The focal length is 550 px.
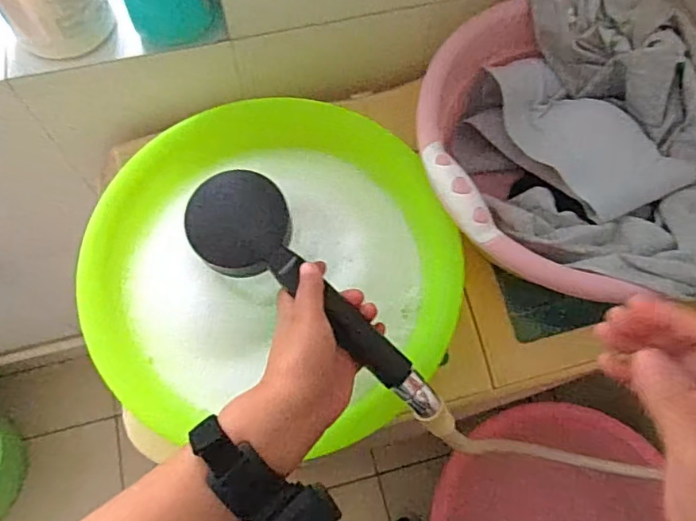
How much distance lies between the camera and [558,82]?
63.9 cm

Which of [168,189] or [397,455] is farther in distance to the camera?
[397,455]

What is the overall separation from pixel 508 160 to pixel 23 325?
47.16 inches

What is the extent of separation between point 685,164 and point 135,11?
1.914ft

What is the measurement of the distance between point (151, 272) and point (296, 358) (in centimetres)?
25.4

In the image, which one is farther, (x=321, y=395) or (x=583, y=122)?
(x=583, y=122)

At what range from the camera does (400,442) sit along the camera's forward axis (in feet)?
4.290

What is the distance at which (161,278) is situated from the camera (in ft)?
1.839

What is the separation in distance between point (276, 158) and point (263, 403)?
303 mm

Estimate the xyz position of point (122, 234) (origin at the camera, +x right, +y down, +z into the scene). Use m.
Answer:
(-0.227, -0.026, 0.551)

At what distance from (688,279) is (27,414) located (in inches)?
56.60

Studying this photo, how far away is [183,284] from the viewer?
57.1 cm

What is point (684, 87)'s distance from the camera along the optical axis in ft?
1.881

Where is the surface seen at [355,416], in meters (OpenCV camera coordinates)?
(0.007, 0.144, 0.505)

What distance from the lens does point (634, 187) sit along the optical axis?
56.4 cm

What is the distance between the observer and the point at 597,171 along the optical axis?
585mm

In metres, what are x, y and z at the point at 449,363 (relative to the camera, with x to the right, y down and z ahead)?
(0.114, 0.116, 0.616)

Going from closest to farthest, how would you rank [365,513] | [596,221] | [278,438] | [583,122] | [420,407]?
[278,438]
[420,407]
[596,221]
[583,122]
[365,513]

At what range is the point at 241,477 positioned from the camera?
0.346 m

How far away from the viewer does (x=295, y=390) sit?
36.9 cm

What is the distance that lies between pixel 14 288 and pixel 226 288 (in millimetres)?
940

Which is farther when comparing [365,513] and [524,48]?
[365,513]

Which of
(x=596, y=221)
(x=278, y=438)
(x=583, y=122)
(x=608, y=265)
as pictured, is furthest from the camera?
(x=583, y=122)
